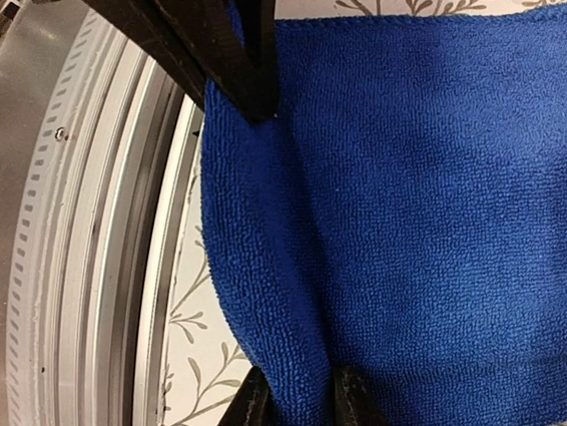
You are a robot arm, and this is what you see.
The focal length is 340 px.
the spot at pixel 363,358/the spot at pixel 59,47 closer to camera: spot at pixel 363,358
the spot at pixel 121,67/the spot at pixel 465,132 closer to camera: spot at pixel 465,132
the spot at pixel 465,132 ↔ the spot at pixel 268,2 distance (centimeters): 7.4
distance from camera to the spot at pixel 268,2 (centimeters): 9.6
distance from camera to the spot at pixel 385,409 (centimeters): 8.1
est. distance the spot at pixel 385,409 to the spot at pixel 59,47 (centimeters): 34.9
the spot at pixel 245,251 distance from viewpoint (centimeters): 8.7
distance from the spot at pixel 363,358 to the spot at pixel 245,251 (centimeters): 4.4
